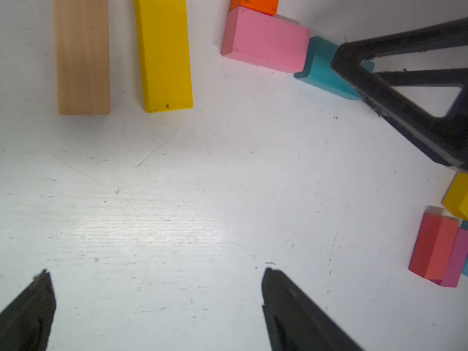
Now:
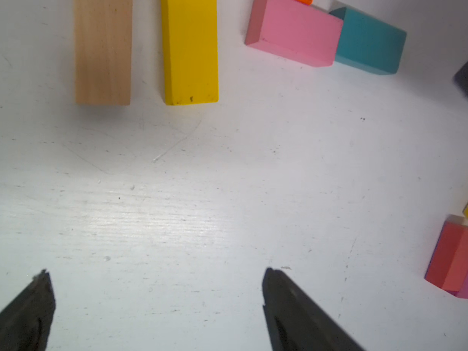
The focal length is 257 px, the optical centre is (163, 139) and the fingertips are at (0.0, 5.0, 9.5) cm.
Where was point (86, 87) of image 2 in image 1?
[68, 99]
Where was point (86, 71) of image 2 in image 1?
[68, 85]
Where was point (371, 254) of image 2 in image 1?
[354, 247]
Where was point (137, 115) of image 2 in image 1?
[118, 123]
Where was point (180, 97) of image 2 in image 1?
[156, 104]
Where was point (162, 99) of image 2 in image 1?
[142, 107]
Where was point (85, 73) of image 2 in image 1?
[67, 86]
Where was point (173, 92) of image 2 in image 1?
[150, 100]
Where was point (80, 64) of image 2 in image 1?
[61, 78]
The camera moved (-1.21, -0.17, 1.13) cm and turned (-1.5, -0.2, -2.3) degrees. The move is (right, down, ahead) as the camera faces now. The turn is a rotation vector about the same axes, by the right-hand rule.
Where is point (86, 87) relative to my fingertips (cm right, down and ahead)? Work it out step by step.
Match in image 1: (68, 99)
Lens distortion: small
Corrected for the turn = (68, 99) rotated by (1.5, 0.2, 2.3) degrees = (70, 88)
Shift in x = 70 - 86 = -16 px
Pixels from centre = 70 - 163 = -93 px
Depth = (focal length * move right - pixels from centre * move ahead) / shift = (257 * (-1.21) - (-93) * 1.13) / (-16) = (-310.97 - (-105.09)) / (-16) = -205.88 / (-16) = 12.9 cm
Right of the camera: about -3.9 cm
Down from the camera: about -2.4 cm
From the fingertips = (right, down, depth) - fingertips = (-3.9, -2.4, 12.9) - (0.0, 5.0, 9.5) = (-3.9, -7.4, 3.4) cm
Is that point where the fingertips would close? no
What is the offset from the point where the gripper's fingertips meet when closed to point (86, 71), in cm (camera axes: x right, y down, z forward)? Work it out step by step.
Match in image 1: (68, 85)
Lens distortion: small
Corrected for the turn = (68, 85) rotated by (1.5, 0.2, 2.3) degrees = (71, 74)
Shift in x = 71 - 86 = -15 px
Pixels from centre = 71 - 163 = -92 px
Depth = (focal length * move right - pixels from centre * move ahead) / shift = (257 * (-1.21) - (-92) * 1.13) / (-15) = (-310.97 - (-103.96)) / (-15) = -207.01 / (-15) = 13.8 cm
Right of the camera: about -4.2 cm
Down from the camera: about -3.4 cm
From the fingertips = (right, down, depth) - fingertips = (-4.2, -3.4, 13.8) - (0.0, 5.0, 9.5) = (-4.2, -8.4, 4.3) cm
Is that point where the fingertips would close? no
